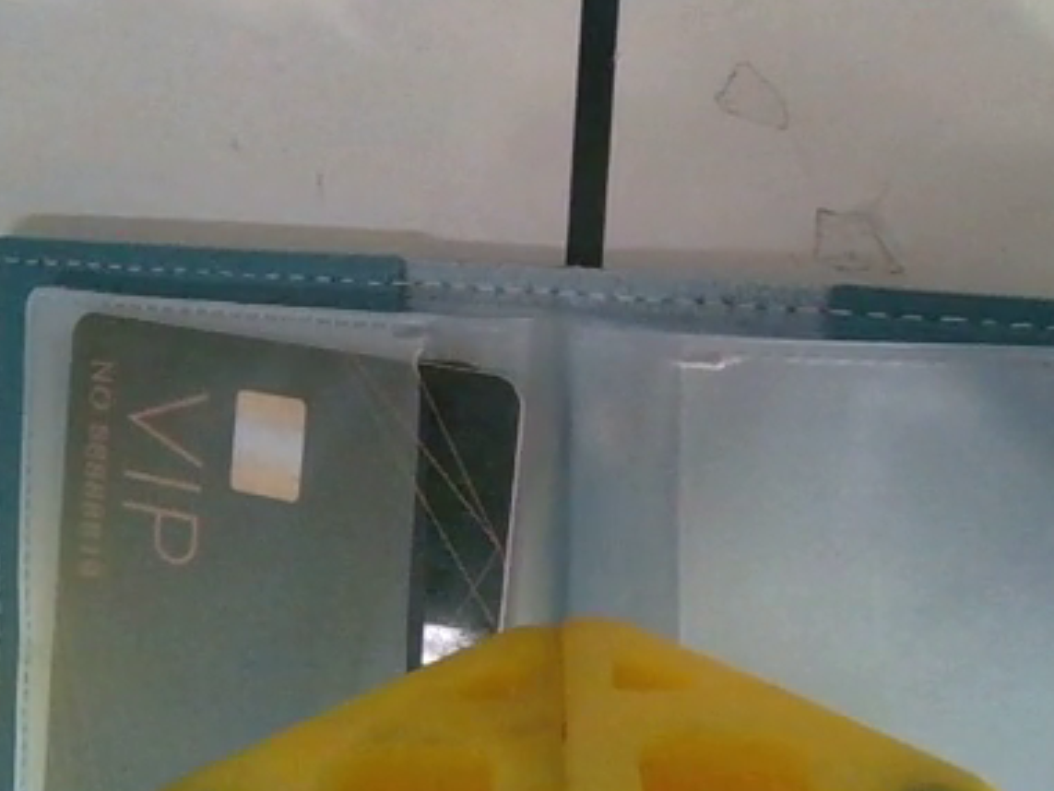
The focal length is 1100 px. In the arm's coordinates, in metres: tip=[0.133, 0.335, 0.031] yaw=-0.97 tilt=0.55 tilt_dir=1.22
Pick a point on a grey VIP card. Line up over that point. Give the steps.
Grey VIP card: at (208, 526)
Going straight down, the gripper lands at: (604, 639)
Gap right in the picture ≈ -0.045 m
Gap up in the picture ≈ 0.009 m
Picture right, in the arm's axes = (cos(yaw), sin(yaw)) = (cos(-0.97), sin(-0.97)) = (0.565, -0.825)
Picture up, in the arm's axes = (-sin(yaw), cos(yaw)) = (0.825, 0.565)
Move = gap right * picture right + gap up * picture up = -0.045 * (0.565, -0.825) + 0.009 * (0.825, 0.565) = (-0.018, 0.042) m
New position = tip + move = (0.133, 0.335) + (-0.018, 0.042) = (0.115, 0.377) m
Distance to move = sqrt((-0.018)^2 + 0.042^2) = 0.046 m
Lined up before moving (within 0.02 m)? 0.046 >= 0.02, so no
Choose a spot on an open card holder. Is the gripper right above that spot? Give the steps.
Open card holder: at (1008, 554)
Going straight down, the gripper lands at: (604, 639)
Gap right in the picture ≈ 0.035 m
Gap up in the picture ≈ 0.011 m
Picture right, in the arm's axes = (cos(yaw), sin(yaw)) = (cos(-0.97), sin(-0.97)) = (0.565, -0.825)
Picture up, in the arm's axes = (-sin(yaw), cos(yaw)) = (0.825, 0.565)
Move = gap right * picture right + gap up * picture up = 0.035 * (0.565, -0.825) + 0.011 * (0.825, 0.565) = (0.029, -0.023) m
New position = tip + move = (0.133, 0.335) + (0.029, -0.023) = (0.162, 0.312) m
Distance to move = sqrt(0.029^2 + (-0.023)^2) = 0.037 m
Lined up (within 0.02 m)? 0.037 >= 0.02, so no
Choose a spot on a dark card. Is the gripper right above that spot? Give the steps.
Dark card: at (468, 482)
Going straight down, the gripper lands at: (604, 639)
Gap right in the picture ≈ -0.014 m
Gap up in the picture ≈ 0.015 m
Picture right, in the arm's axes = (cos(yaw), sin(yaw)) = (cos(-0.97), sin(-0.97)) = (0.565, -0.825)
Picture up, in the arm's axes = (-sin(yaw), cos(yaw)) = (0.825, 0.565)
Move = gap right * picture right + gap up * picture up = -0.014 * (0.565, -0.825) + 0.015 * (0.825, 0.565) = (0.004, 0.020) m
New position = tip + move = (0.133, 0.335) + (0.004, 0.020) = (0.137, 0.355) m
Distance to move = sqrt(0.004^2 + 0.020^2) = 0.02040 m
Lined up (within 0.02 m)? 0.02040 >= 0.02, so no
